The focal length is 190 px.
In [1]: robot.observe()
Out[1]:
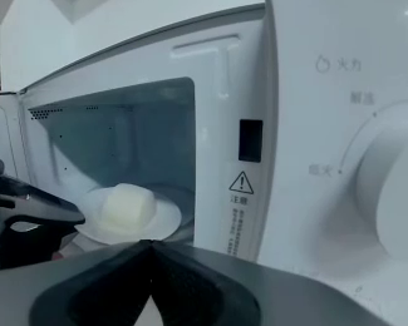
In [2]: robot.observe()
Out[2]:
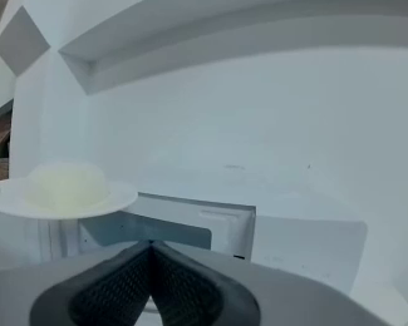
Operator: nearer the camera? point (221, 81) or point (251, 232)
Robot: point (251, 232)
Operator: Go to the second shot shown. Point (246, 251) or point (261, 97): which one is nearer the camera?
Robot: point (246, 251)
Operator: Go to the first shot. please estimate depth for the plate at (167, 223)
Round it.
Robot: about 23cm
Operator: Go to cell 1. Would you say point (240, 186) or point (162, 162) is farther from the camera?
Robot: point (162, 162)
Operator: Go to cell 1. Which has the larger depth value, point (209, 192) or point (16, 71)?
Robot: point (16, 71)
